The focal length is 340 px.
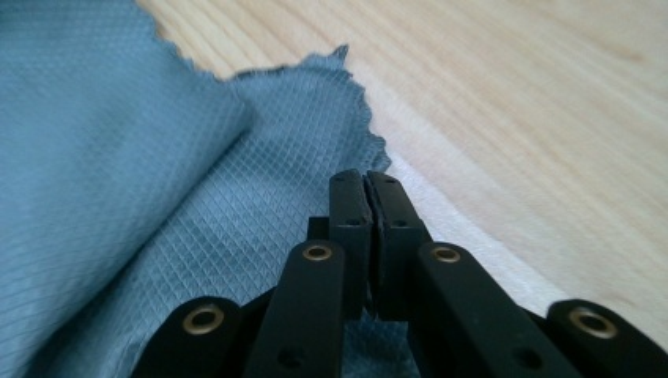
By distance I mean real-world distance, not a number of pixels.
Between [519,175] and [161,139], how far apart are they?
0.12m

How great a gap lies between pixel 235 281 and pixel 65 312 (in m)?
0.04

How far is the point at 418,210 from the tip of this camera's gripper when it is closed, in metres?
0.02

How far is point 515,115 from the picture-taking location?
138 mm

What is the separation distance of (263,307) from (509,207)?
9.8 cm

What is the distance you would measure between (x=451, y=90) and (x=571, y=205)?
0.206ft

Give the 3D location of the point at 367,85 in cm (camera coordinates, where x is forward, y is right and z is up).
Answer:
(14.1, 1.4, 4.2)

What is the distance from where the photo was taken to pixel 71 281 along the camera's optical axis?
3.17 inches

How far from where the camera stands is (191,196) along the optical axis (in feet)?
0.32

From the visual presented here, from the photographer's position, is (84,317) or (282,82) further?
(282,82)

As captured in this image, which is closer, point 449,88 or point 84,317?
point 84,317

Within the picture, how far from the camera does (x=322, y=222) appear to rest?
0.09 metres

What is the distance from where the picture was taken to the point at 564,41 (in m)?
0.15

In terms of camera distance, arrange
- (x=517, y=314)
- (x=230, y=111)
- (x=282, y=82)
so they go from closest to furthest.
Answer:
(x=517, y=314)
(x=230, y=111)
(x=282, y=82)

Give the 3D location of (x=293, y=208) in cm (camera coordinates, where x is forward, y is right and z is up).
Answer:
(10.0, -1.1, -0.6)

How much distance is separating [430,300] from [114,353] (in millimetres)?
78

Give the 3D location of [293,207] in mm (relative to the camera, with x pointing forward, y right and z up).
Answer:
(100, -11, -5)

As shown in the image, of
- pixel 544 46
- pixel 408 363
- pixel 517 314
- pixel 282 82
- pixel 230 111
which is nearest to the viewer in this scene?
pixel 517 314

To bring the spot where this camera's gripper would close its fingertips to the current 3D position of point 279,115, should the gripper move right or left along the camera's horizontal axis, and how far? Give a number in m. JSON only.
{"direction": "left", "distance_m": 0.027}

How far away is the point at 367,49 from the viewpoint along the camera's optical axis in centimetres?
14.8

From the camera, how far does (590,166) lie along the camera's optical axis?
0.13m

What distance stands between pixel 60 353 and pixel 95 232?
30mm

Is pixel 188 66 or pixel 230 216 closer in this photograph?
pixel 230 216

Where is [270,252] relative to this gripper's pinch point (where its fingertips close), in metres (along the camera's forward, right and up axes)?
(-0.018, -0.026, -0.011)

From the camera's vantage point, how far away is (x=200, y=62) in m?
0.14

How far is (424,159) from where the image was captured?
13.0cm

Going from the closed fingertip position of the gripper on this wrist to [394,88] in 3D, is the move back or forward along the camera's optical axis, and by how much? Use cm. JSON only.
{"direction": "forward", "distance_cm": 2.9}
